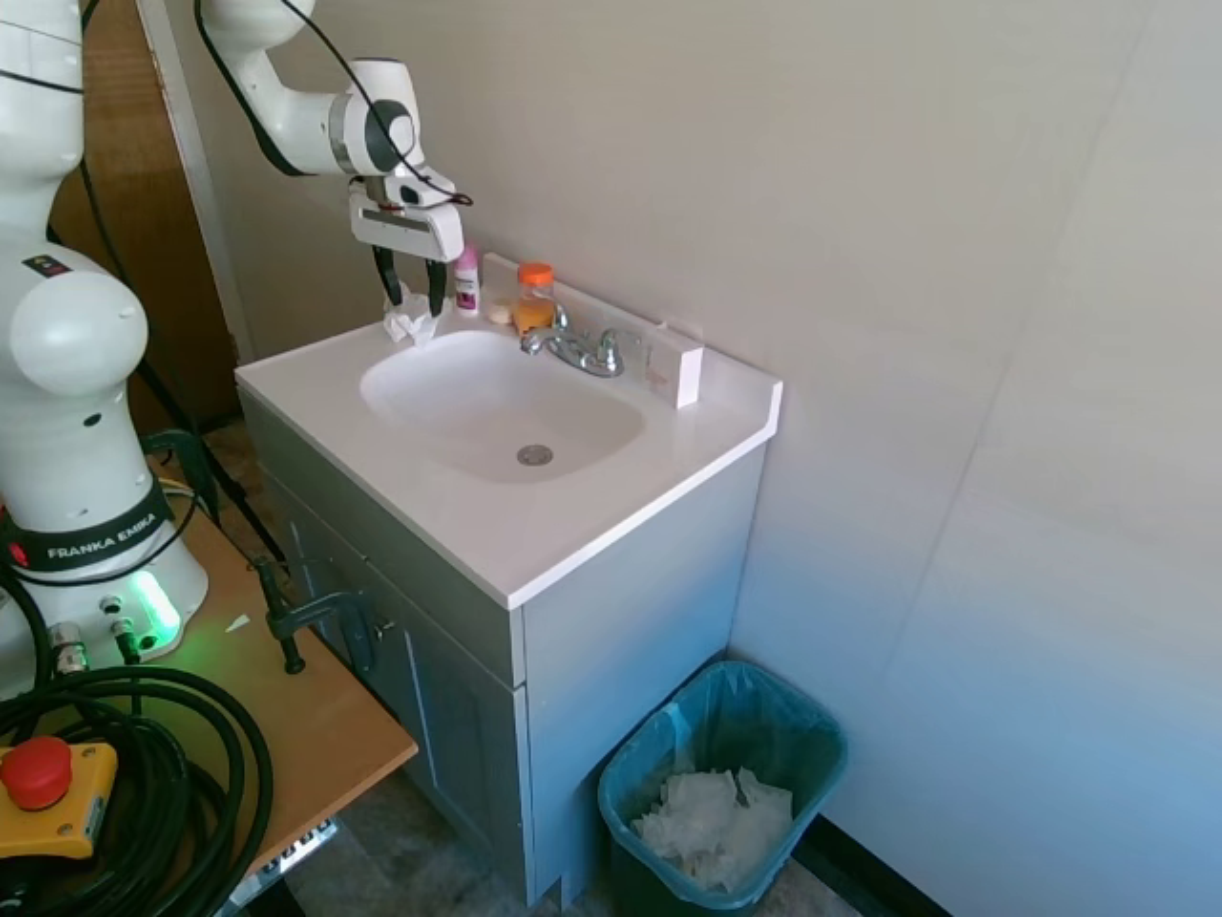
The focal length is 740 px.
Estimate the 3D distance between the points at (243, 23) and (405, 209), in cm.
33.2
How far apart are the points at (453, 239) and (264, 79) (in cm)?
29.4
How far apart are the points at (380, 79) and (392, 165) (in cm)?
11.0
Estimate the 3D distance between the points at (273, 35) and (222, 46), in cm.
8.2
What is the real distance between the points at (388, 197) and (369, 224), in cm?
9.9
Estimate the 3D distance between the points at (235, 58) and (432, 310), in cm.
41.9
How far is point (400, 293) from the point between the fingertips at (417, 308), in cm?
4.3
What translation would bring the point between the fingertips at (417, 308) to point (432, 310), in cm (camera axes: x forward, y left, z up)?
-3.6, -3.3, -1.0
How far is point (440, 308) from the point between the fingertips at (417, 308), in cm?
5.0
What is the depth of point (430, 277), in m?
1.106
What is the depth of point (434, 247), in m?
1.060
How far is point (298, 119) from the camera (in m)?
0.912
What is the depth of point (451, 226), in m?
1.050
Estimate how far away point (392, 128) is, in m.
0.927
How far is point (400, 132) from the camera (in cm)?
94.5
